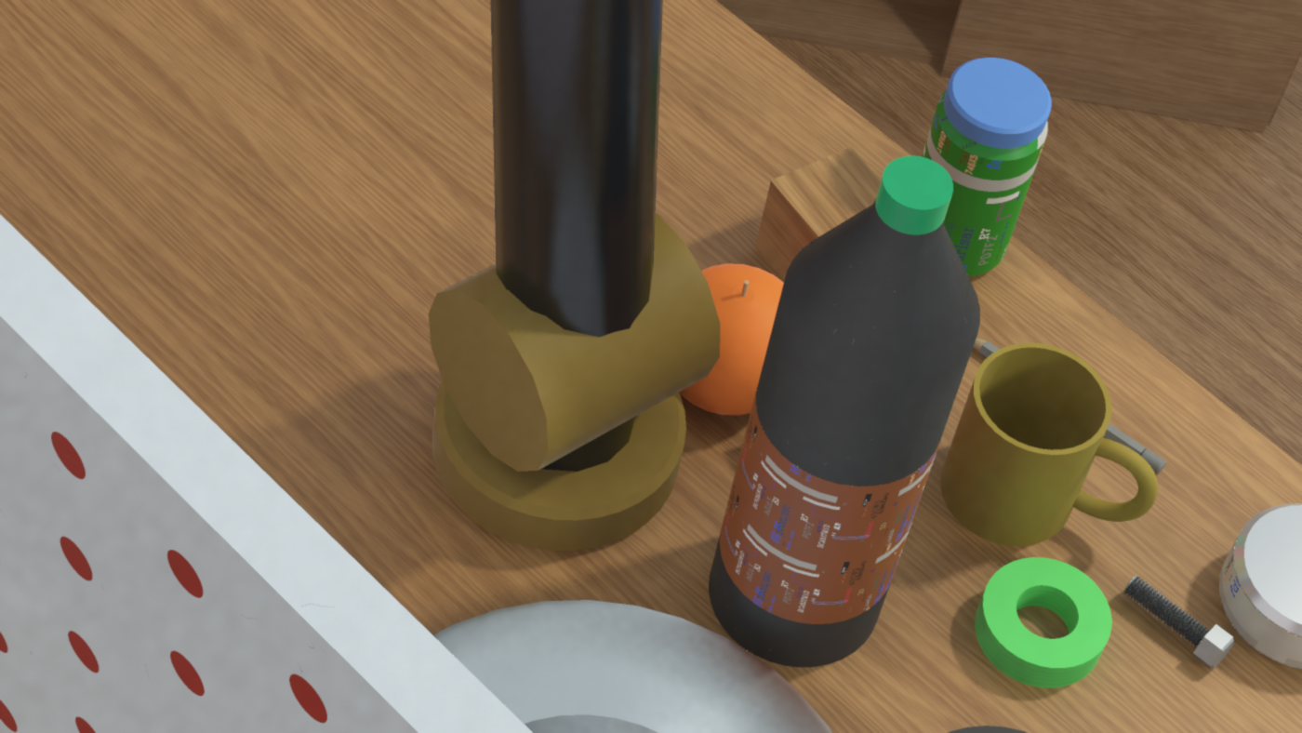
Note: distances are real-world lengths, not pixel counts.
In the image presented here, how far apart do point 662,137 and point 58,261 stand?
35.0 centimetres

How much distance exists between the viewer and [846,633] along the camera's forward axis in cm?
131.5

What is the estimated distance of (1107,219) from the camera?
2.552m

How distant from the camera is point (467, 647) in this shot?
4.247 feet

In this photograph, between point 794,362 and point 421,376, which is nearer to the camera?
point 794,362

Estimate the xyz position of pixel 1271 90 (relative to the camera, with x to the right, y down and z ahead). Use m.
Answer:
(0.602, -0.268, 2.602)

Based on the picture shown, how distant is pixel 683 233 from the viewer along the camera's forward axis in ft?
4.915

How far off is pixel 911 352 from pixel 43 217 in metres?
0.539

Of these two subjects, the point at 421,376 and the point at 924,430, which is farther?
the point at 421,376

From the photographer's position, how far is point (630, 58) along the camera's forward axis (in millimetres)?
1160

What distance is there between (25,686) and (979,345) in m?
0.751

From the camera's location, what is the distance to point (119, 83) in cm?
151.5

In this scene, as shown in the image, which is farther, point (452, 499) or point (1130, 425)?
point (1130, 425)

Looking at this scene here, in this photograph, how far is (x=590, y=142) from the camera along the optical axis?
3.884ft

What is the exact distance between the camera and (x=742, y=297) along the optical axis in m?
1.377

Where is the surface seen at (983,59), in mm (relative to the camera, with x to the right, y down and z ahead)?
(178, -164, 1438)

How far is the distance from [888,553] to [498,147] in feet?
0.875
